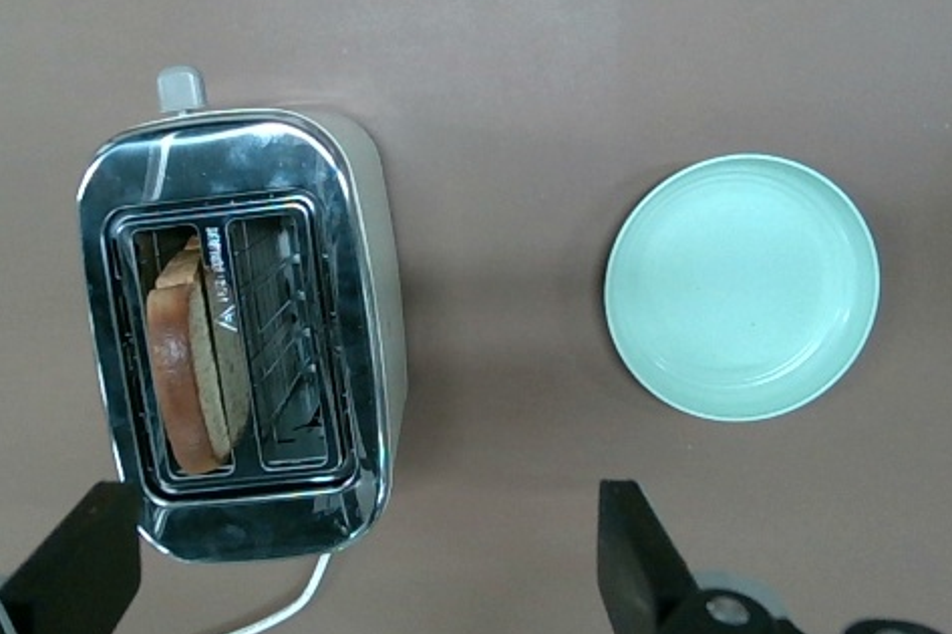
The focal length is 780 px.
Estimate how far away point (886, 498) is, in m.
0.603
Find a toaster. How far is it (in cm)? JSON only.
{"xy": [244, 325], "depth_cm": 42.7}
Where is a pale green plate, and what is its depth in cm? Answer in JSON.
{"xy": [743, 288], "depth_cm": 58.1}
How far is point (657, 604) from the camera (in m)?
0.113
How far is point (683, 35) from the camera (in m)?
0.567
